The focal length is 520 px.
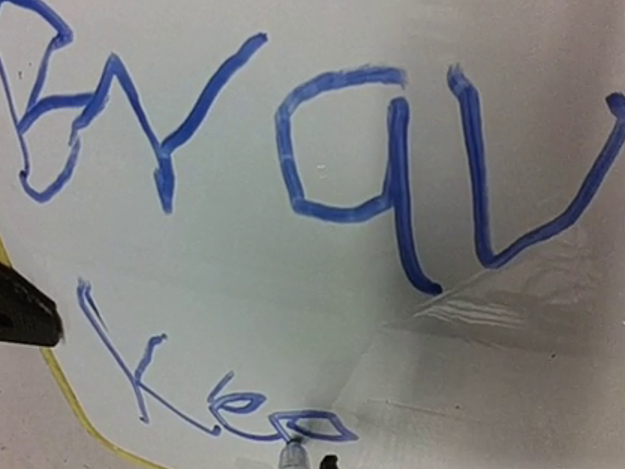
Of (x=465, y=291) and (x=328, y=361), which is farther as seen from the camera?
(x=328, y=361)

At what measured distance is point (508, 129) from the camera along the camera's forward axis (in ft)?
0.237

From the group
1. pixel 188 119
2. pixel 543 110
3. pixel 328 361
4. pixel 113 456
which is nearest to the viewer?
pixel 543 110

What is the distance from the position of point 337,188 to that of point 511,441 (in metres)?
0.078

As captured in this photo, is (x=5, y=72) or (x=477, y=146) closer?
(x=477, y=146)

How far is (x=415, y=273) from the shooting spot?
9.3 cm

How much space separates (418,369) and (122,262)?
0.074 m

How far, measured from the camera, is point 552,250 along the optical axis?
0.081 meters

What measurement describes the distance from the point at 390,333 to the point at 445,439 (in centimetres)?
3.9

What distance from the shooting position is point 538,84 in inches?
2.60

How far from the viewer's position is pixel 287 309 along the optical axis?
0.111 m

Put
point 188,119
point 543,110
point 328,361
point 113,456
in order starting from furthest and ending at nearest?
point 113,456, point 328,361, point 188,119, point 543,110

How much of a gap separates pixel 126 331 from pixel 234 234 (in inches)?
2.30

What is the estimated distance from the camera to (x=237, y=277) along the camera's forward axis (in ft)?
0.361

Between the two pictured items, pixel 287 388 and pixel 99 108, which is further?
pixel 287 388

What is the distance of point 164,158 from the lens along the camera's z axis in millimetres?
97

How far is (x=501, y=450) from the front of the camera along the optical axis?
117 millimetres

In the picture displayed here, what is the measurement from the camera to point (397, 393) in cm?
11.6

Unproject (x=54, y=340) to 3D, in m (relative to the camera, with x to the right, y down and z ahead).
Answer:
(-0.084, 0.035, 0.151)

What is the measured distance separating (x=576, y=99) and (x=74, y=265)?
0.403 ft

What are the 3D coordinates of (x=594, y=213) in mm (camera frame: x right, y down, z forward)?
(45, -3, 75)

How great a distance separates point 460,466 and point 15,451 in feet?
0.759

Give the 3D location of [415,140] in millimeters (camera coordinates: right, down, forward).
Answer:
(16, -15, 78)
